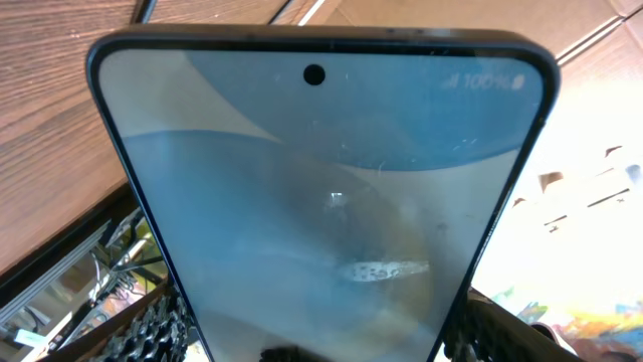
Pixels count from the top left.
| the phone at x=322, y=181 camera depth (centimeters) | 6.6 |
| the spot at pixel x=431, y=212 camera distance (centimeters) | 6.8 |
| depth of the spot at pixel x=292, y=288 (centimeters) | 8.3 |
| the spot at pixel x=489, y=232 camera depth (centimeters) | 7.0 |
